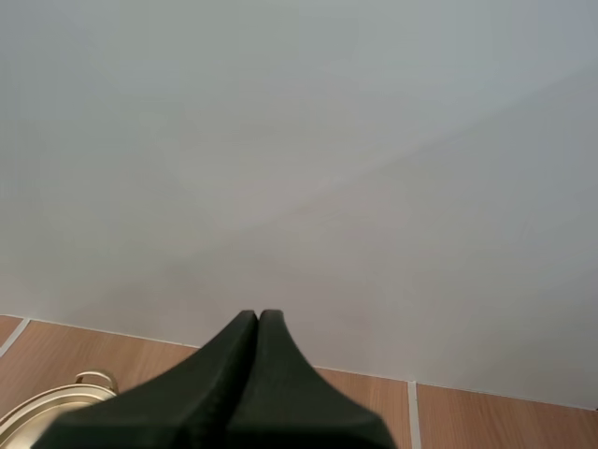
Which is at less depth: the surface at (263, 80) or the surface at (68, 158)? Format: JSON -> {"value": "surface at (263, 80)"}
What's the distance from my viewpoint to the surface at (330, 160)? Report lengths in inches. Format: JSON -> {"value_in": 12.6}
Please report the distance between the lens and the surface at (310, 167). Report lengths in inches. Format: JSON -> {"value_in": 12.9}
